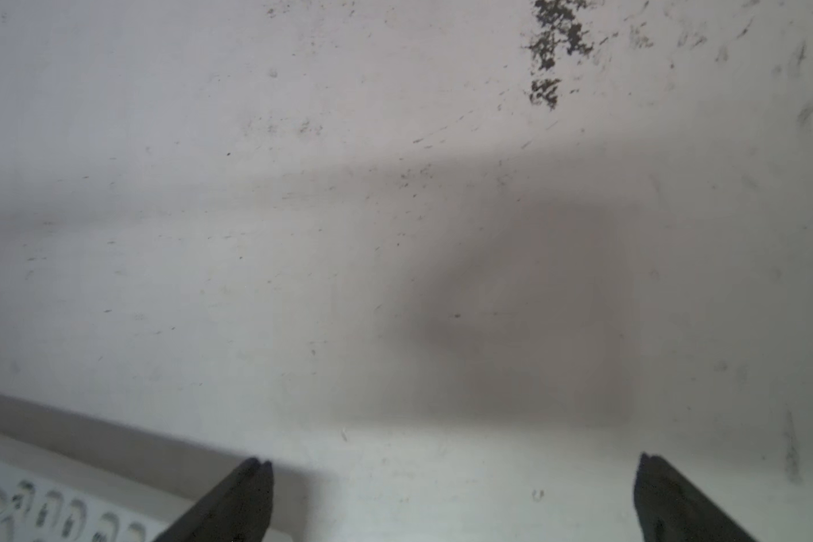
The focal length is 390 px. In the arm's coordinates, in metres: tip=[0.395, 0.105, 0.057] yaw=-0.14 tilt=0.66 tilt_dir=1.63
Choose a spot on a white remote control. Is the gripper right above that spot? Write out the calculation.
White remote control: pixel (26, 525)
Where the gripper would land: (469, 429)
Gap right in the image ≈ -0.164 m
Gap up in the image ≈ -0.033 m
Image right, in the arm's axes = (cos(yaw), sin(yaw)) = (cos(-0.14), sin(-0.14)) = (0.990, -0.140)
Image up, in the arm's axes = (-sin(yaw), cos(yaw)) = (0.140, 0.990)
Move = gap right * image right + gap up * image up = -0.164 * (0.990, -0.140) + (-0.033) * (0.140, 0.990) = (-0.167, -0.010) m
Goal = tip + move = (0.395, 0.105) + (-0.167, -0.010) = (0.228, 0.095) m
Distance to move = sqrt((-0.167)^2 + (-0.010)^2) = 0.167 m
Lined up (within 0.02 m)? 0.167 >= 0.02, so no
